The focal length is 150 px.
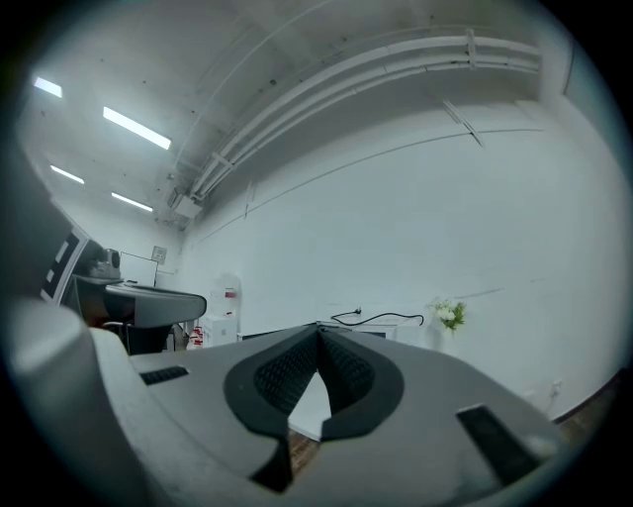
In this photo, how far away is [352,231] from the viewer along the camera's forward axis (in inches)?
41.73

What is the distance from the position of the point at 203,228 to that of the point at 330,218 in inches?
147.78

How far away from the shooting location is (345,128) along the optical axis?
140.7cm

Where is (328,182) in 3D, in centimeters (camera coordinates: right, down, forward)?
(11.0, -64.2, 131.5)

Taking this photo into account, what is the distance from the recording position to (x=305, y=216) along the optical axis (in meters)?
1.367

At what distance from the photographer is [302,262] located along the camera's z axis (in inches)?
48.83

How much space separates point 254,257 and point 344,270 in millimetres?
1117

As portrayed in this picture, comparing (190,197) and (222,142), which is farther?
(190,197)

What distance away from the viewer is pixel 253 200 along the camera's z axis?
79.52 inches

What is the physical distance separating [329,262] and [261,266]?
821 millimetres

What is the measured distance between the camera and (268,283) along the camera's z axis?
1413 millimetres

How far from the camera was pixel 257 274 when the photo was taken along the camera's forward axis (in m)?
1.548

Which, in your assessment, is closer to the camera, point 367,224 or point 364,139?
point 367,224

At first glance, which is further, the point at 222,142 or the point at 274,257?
the point at 222,142

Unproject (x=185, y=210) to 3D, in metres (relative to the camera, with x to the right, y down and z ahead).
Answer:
(-3.644, -1.139, 3.260)

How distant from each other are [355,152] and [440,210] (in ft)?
3.024

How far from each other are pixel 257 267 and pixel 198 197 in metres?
2.667

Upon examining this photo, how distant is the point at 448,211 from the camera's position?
73.0 centimetres

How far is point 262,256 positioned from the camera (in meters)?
1.570

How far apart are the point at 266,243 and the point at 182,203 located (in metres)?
3.424

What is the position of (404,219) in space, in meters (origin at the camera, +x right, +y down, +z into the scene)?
(0.565, -0.209, 0.878)

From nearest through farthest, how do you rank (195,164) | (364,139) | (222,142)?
(364,139)
(222,142)
(195,164)

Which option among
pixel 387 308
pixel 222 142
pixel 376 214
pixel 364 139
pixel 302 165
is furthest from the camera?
pixel 222 142
